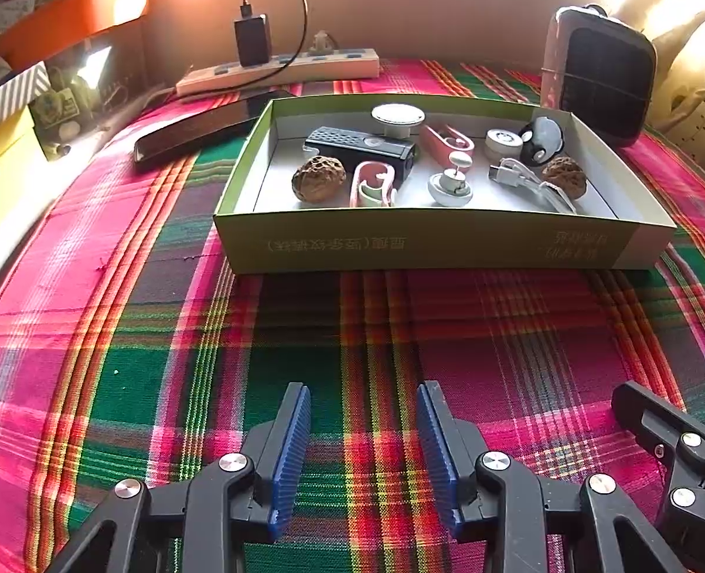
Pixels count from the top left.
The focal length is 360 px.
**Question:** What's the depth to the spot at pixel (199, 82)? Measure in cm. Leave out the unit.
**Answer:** 36.6

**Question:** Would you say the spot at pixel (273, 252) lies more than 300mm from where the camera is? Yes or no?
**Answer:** no

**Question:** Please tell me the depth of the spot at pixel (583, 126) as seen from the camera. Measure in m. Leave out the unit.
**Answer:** 0.217

